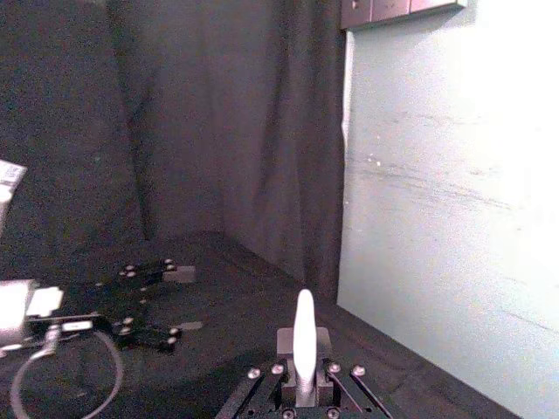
Operator: Let me know the depth of point [418, 388].
Robot: 38.4 cm
Operator: At what distance from the camera does point [85, 140] appear?
Robot: 66.8 cm
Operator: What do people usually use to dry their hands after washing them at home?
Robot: A towel
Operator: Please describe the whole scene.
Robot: A gripper at the bottom holds a slim white object with a rounded tip over a surface covered in dark cloth. Another black gripper with a looped cable reaches in from the left. Dark fabric hangs behind, and a pale, scuffed panel stands on the right.
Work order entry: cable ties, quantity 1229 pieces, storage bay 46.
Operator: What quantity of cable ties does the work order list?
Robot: The work order lists 1229 pieces of cable ties.
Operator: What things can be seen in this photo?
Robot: Two grippers, a white rounded object, dark cloth, a pale panel, a cable
Operator: So how far away from us is point [369, 404] in this picture?
Robot: 11.4 cm
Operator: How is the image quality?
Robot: Grainy, slightly soft, and overexposed at the right
Operator: Point [152, 319] vs the point near [302, 332]: is the first one nearer the camera? True or false?
Robot: false
